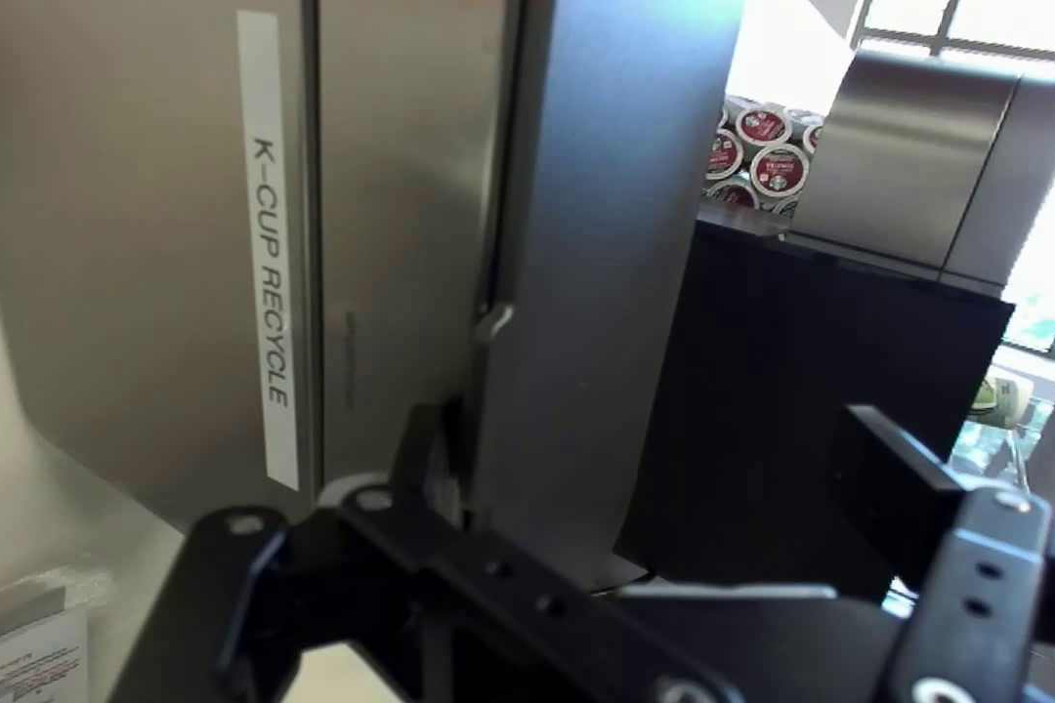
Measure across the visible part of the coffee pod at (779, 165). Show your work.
Physical span ≈ 5.0 cm
Opposite edges: (779, 144), (779, 198)
Apparent span = 198 − 144 = 54 px
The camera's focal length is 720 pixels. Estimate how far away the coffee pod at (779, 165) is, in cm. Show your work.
Depth = focal length × physical span / apparent span = 720 × 5.0 / 54 = 66.7 cm
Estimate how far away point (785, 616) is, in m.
0.092
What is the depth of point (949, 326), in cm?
35.6
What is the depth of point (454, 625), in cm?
9.3
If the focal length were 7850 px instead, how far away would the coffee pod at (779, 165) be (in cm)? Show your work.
Depth = focal length × physical span / apparent span = 7850 × 5.0 / 54 = 726.9 cm
